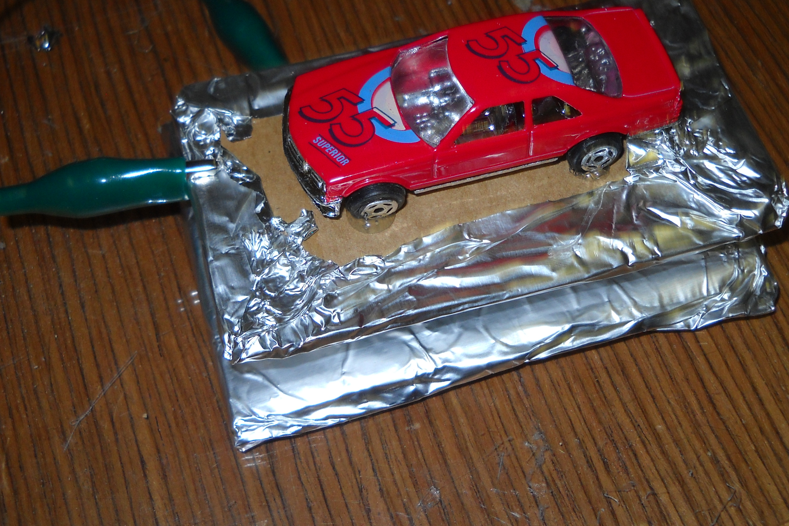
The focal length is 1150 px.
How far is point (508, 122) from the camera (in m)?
0.23
